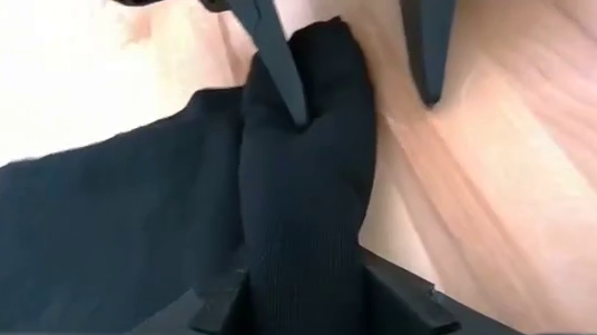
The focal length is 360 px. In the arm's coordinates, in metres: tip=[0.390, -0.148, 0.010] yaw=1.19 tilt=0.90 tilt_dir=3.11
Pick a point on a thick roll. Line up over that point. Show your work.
Thick roll: at (306, 212)
Spot straight below the gripper: (302, 268)
Offset right in the image ~ 0.007 m
Offset up in the image ~ 0.012 m
Image right, in the arm's axes = (cos(yaw), sin(yaw)) = (cos(1.19), sin(1.19)) = (0.372, 0.928)
Image up, in the arm's axes = (-sin(yaw), cos(yaw)) = (-0.928, 0.372)
Move = offset right * image right + offset up * image up = 0.007 * (0.372, 0.928) + 0.012 * (-0.928, 0.372) = (-0.009, 0.011) m
Goal = tip + move = (0.390, -0.148) + (-0.009, 0.011) = (0.381, -0.137) m
Distance to move = sqrt((-0.009)**2 + 0.011**2) = 0.014 m
Already lined up (within 0.02 m)? 0.014 < 0.02, so yes
